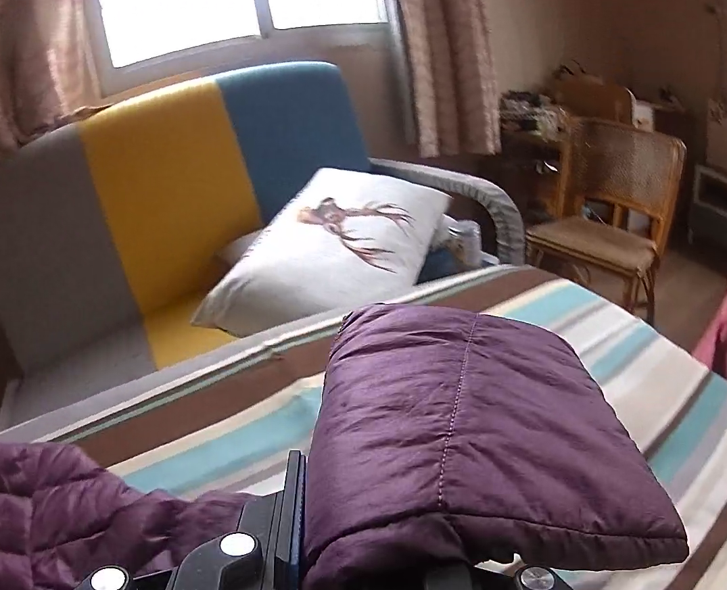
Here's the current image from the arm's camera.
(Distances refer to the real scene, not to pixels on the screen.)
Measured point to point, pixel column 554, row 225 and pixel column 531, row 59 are 1.098 m apart.
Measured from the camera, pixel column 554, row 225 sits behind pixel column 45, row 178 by 0.375 m.
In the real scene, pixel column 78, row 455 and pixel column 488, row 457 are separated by 0.300 m, point to point.
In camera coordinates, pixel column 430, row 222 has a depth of 0.844 m.
